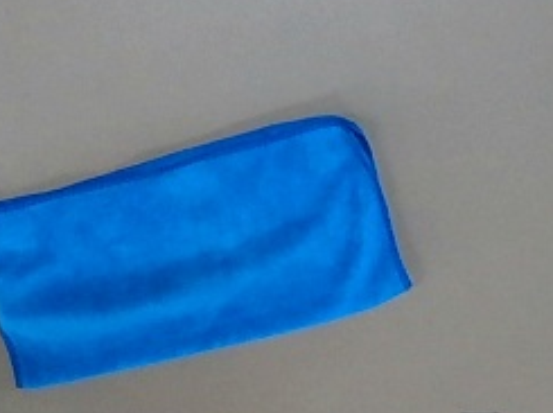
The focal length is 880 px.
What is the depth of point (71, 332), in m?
0.62
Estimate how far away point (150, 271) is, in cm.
61.3
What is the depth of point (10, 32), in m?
0.59
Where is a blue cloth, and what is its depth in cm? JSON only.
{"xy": [251, 235], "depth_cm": 60.8}
